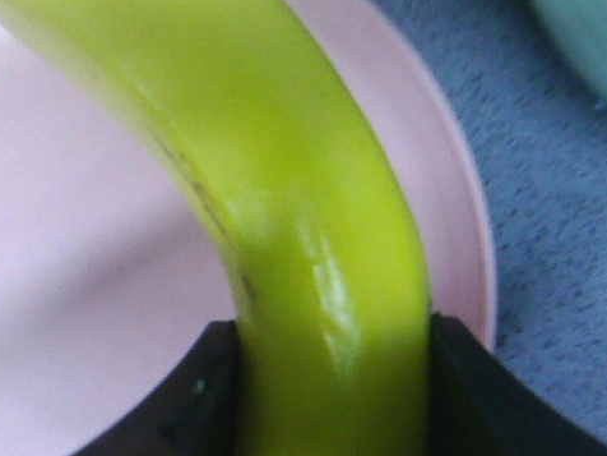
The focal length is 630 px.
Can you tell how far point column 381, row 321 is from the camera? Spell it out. four inches
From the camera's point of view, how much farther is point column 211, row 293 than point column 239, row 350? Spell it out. three inches
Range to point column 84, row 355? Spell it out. seven inches
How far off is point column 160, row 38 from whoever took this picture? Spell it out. four inches
